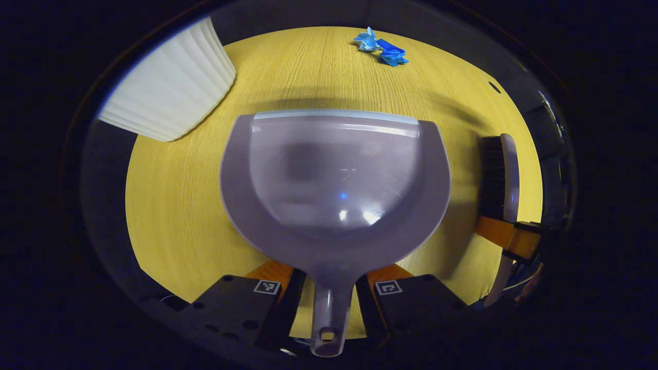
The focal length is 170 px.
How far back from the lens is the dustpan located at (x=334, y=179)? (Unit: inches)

5.8 in.

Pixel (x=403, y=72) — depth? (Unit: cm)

18.6 cm.

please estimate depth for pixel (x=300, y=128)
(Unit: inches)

5.7 in.

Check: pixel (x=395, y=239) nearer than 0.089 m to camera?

No.

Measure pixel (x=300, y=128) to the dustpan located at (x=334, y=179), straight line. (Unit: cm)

6.4 cm.

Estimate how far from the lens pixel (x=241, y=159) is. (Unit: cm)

14.1 cm.

